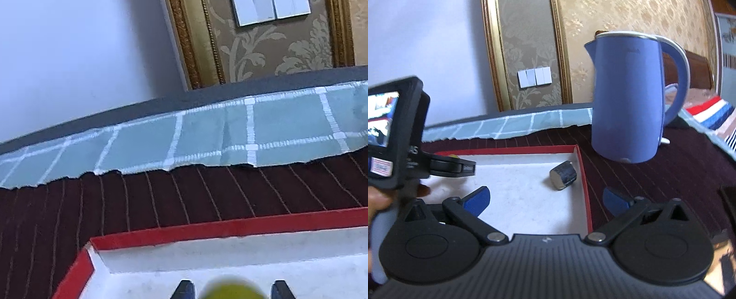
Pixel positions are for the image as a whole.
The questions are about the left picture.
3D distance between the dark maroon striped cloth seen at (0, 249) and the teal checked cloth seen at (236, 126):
0.291 metres.
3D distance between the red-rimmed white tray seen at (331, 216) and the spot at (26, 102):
0.801 metres.
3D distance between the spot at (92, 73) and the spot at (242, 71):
0.350 metres.
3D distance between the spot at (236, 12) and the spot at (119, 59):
0.286 metres.
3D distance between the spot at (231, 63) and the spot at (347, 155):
0.509 metres.
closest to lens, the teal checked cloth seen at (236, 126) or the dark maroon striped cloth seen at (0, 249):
The dark maroon striped cloth.
